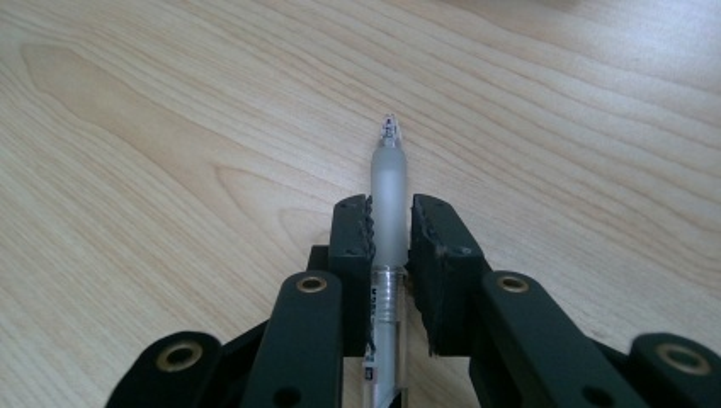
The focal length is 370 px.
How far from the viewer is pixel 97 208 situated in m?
0.131

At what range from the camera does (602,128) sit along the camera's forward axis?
124 mm

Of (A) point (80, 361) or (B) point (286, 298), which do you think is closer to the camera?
(B) point (286, 298)

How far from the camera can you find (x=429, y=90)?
138mm

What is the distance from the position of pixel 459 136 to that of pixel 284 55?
0.080 meters

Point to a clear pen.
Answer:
(390,170)

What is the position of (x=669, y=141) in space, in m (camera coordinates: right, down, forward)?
(0.101, -0.020, 0.120)

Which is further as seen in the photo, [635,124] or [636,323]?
[635,124]

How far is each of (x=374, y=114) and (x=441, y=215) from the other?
0.062 metres

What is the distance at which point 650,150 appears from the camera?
0.119 m

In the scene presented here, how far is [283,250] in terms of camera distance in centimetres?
11.7

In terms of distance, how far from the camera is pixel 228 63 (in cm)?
15.4

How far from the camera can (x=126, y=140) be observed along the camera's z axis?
143 mm

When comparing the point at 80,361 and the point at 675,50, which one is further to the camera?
the point at 675,50

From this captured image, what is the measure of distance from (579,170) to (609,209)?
0.015 metres

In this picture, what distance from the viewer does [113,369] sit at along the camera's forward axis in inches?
4.22

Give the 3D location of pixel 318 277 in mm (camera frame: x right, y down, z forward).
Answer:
(-8, 14, 70)

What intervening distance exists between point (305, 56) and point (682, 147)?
0.137 m
